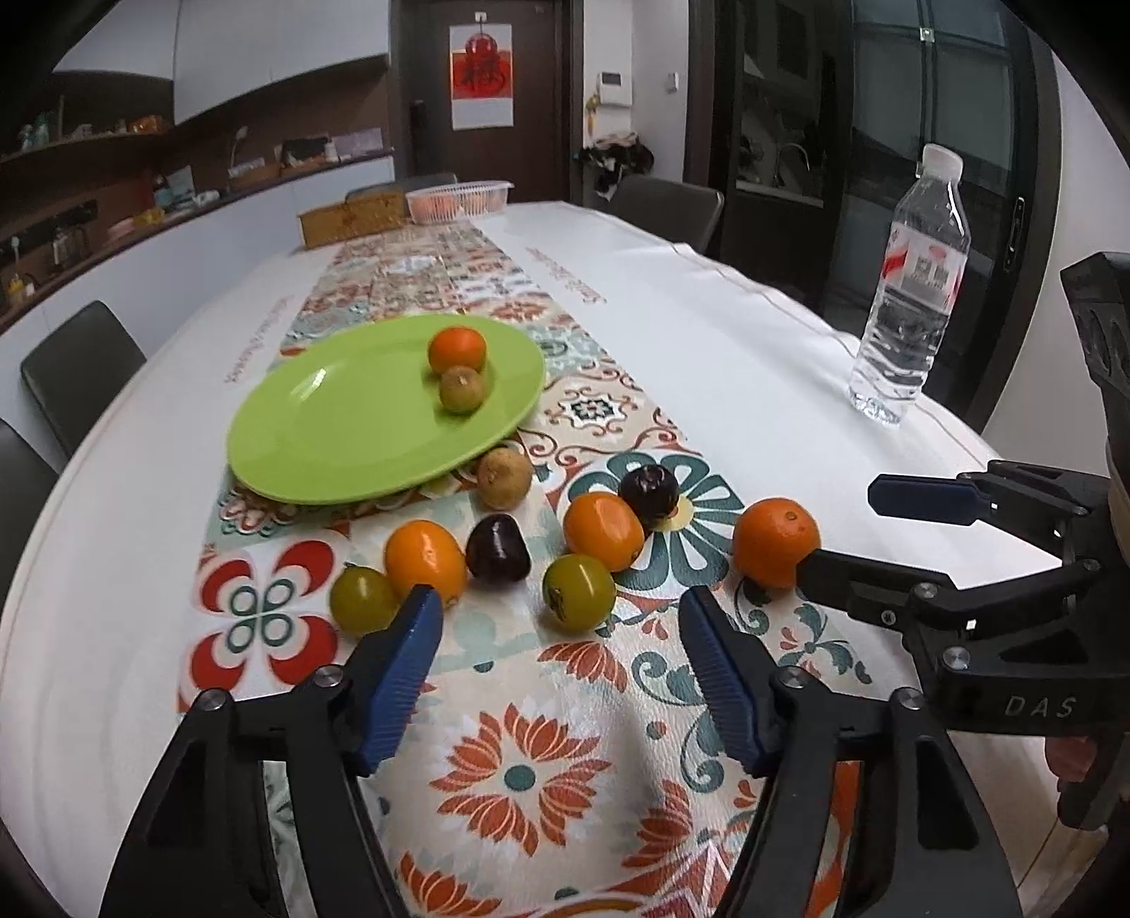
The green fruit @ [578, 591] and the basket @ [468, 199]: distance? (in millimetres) About 1002 mm, straight-line.
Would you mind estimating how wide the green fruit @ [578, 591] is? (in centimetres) Maybe 2.5 cm.
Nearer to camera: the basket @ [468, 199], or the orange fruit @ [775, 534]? The orange fruit is nearer.
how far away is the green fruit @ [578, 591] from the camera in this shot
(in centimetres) Estimated at 14.9 cm.
